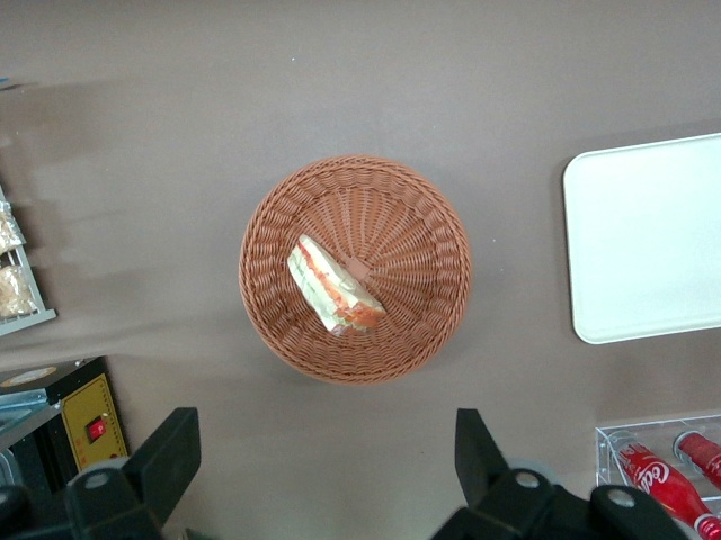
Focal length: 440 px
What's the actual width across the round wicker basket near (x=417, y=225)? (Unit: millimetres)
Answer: 291 mm.
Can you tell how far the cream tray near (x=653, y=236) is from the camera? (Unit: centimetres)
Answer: 59.6 cm.
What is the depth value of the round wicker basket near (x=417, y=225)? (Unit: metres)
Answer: 0.582 m.
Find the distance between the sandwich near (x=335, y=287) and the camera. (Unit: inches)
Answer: 19.8 in.
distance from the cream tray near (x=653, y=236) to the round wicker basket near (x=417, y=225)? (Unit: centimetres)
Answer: 32.7 cm.
